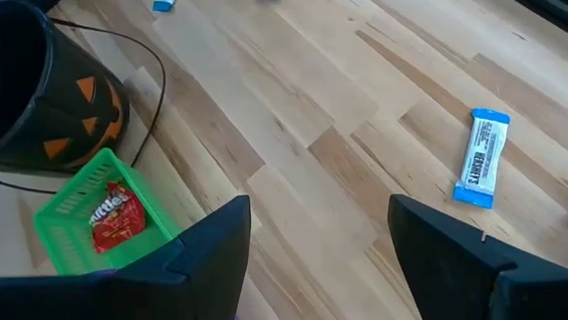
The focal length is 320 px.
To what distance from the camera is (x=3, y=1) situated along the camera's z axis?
13.30 inches

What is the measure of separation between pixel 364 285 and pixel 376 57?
24.4 centimetres

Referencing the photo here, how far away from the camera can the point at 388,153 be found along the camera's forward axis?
13.07 inches

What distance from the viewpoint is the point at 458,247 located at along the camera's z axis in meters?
0.07

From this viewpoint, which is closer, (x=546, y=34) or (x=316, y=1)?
(x=546, y=34)

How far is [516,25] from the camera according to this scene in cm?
32.8

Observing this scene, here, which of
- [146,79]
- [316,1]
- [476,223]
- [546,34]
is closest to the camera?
[476,223]

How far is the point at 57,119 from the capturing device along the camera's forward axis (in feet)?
1.02

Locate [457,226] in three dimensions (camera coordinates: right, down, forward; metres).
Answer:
(0.043, 0.017, 0.079)

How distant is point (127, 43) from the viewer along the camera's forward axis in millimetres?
465

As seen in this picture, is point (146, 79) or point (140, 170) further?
point (146, 79)

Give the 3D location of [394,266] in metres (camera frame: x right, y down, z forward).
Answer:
(0.105, 0.101, 0.305)

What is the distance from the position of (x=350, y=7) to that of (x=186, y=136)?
0.833 ft

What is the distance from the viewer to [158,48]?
0.45 meters

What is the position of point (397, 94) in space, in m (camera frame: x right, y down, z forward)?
(0.123, -0.071, 0.344)

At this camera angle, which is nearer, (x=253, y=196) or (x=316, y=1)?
(x=253, y=196)

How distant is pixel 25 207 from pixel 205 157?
26.4cm

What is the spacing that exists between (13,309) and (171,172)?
37.1 cm

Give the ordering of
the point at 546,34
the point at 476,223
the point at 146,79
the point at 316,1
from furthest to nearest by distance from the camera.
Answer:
the point at 146,79 → the point at 316,1 → the point at 546,34 → the point at 476,223

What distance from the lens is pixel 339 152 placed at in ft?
1.14

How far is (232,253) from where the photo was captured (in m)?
0.08

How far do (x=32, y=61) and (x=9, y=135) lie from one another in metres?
0.17

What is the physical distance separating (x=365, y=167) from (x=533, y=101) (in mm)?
177
